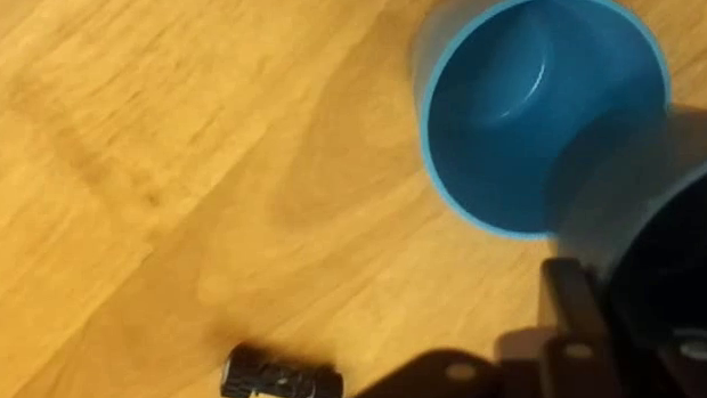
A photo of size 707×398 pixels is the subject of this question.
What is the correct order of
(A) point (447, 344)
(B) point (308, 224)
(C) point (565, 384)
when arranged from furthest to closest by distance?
(A) point (447, 344) > (B) point (308, 224) > (C) point (565, 384)

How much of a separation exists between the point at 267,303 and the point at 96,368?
76 millimetres

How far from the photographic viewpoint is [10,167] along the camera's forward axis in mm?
323

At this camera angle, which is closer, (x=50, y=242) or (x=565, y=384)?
(x=565, y=384)

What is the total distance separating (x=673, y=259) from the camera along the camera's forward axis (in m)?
0.23

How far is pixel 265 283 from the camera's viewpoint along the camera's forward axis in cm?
35.3

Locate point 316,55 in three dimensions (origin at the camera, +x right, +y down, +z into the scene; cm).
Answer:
(-1.3, -5.4, 31.9)

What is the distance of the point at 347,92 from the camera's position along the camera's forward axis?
1.069ft

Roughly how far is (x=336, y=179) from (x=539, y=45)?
3.81 inches

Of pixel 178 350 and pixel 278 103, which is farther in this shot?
pixel 178 350

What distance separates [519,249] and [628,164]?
18.9cm

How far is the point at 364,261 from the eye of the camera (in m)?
0.35

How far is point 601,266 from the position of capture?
15.4 centimetres

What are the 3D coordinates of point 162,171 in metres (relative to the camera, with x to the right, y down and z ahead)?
(-0.073, -0.010, 0.330)

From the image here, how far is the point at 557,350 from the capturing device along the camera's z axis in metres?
0.12

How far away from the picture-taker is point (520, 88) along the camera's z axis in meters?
0.30

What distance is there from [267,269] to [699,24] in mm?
203

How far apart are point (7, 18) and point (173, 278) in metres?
0.11

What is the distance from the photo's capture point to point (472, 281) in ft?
1.20

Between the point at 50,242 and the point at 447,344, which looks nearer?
the point at 50,242

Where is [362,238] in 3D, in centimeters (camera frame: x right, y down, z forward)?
(0.4, 1.7, 35.0)

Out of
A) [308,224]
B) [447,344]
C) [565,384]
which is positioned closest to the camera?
[565,384]

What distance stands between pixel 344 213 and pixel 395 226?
22 millimetres
